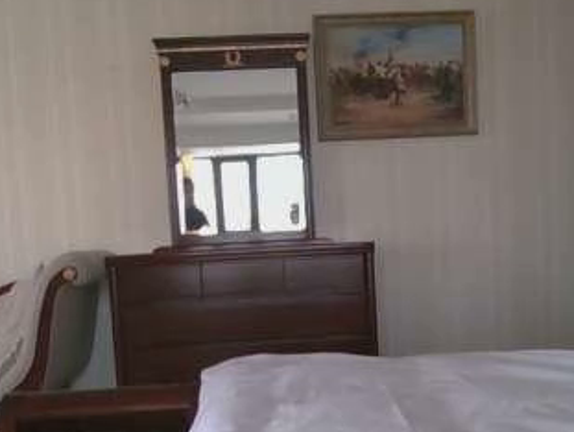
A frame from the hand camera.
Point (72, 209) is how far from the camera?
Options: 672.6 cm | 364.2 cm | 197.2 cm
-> 364.2 cm
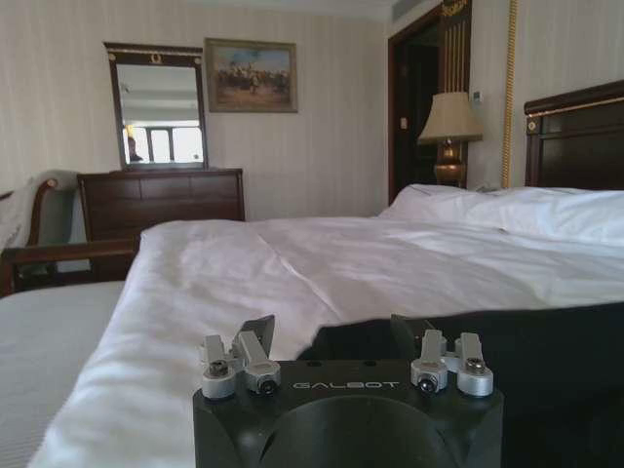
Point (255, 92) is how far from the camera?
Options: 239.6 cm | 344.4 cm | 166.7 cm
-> 344.4 cm
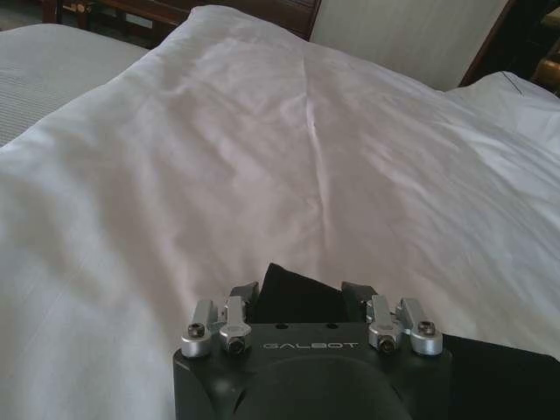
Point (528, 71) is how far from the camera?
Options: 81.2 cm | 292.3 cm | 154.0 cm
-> 292.3 cm
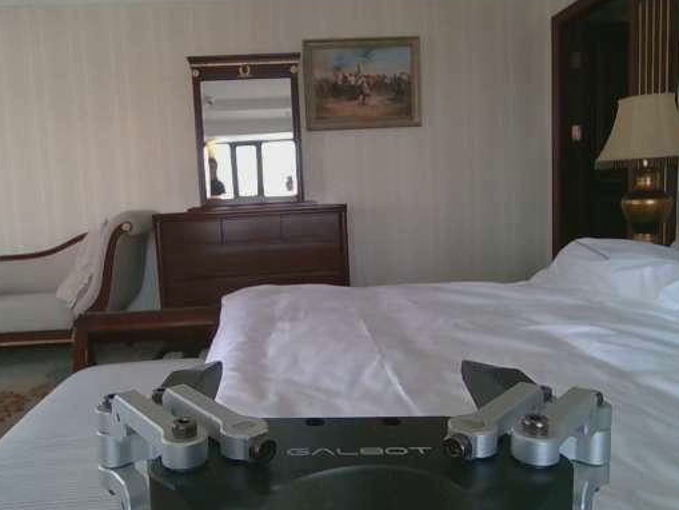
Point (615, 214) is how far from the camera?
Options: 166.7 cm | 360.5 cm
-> 360.5 cm
